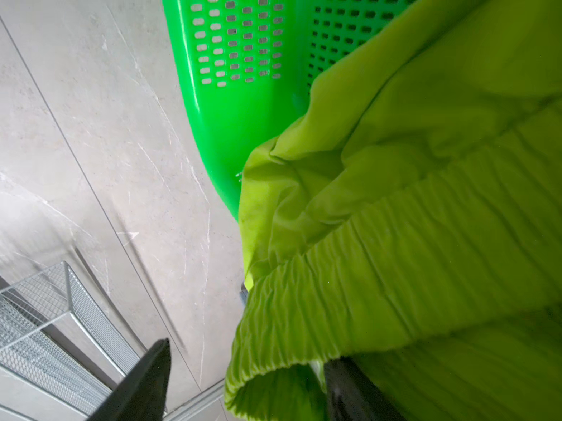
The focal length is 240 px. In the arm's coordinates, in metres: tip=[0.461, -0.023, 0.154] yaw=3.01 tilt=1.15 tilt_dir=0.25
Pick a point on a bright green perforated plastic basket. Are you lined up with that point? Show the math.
Bright green perforated plastic basket: at (252, 49)
Spot straight below the gripper: (243, 352)
Offset right in the image ≈ -0.171 m, after correcting for the viewing angle (in raw pixels, the point is right of the landing spot)
Offset up in the image ≈ 0.048 m
Image right, in the arm's axes = (cos(yaw), sin(yaw)) = (cos(3.01), sin(3.01)) = (-0.991, 0.131)
Image up, in the arm's axes = (-sin(yaw), cos(yaw)) = (-0.131, -0.991)
Move = offset right * image right + offset up * image up = -0.171 * (-0.991, 0.131) + 0.048 * (-0.131, -0.991) = (0.163, -0.070) m
Goal = tip + move = (0.461, -0.023) + (0.163, -0.070) = (0.624, -0.093) m
Distance to move = sqrt(0.163^2 + (-0.070)^2) = 0.177 m
Lined up (within 0.02 m)? 0.177 >= 0.02, so no
